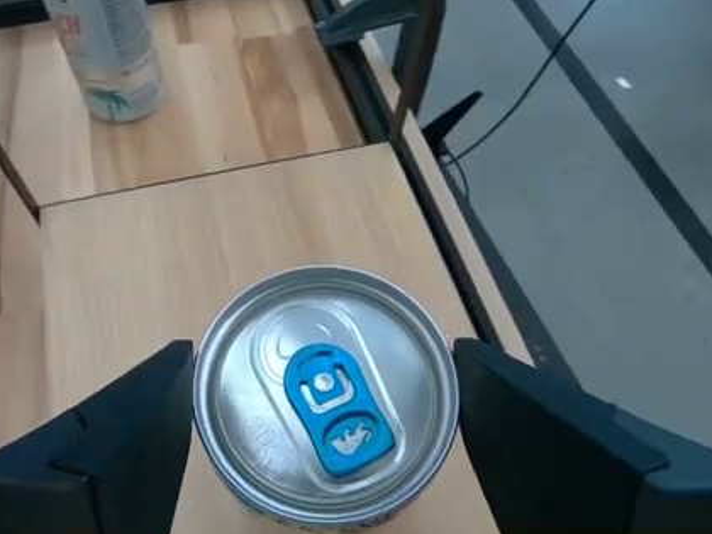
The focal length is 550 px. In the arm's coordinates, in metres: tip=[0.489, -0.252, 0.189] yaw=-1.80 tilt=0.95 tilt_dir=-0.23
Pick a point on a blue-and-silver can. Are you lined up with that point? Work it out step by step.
Blue-and-silver can: pixel (326, 406)
Where the gripper would land if it went straight down: (332, 360)
Error right in the picture ≈ -0.001 m
Error up in the picture ≈ -0.008 m
Picture right, in the arm's axes = (cos(yaw), sin(yaw)) = (cos(-1.80), sin(-1.80)) = (-0.227, -0.974)
Picture up, in the arm's axes = (-sin(yaw), cos(yaw)) = (0.974, -0.227)
Move = error right × picture right + error up × picture up = -0.001 × (-0.227, -0.974) + (-0.008) × (0.974, -0.227) = (-0.008, 0.003) m
Target = tip + move = (0.489, -0.252) + (-0.008, 0.003) = (0.481, -0.249) m
Length of the move = √((-0.008)² + 0.003²) = 0.009 m
Lined up (within 0.02 m)? 0.009 < 0.02, so yes
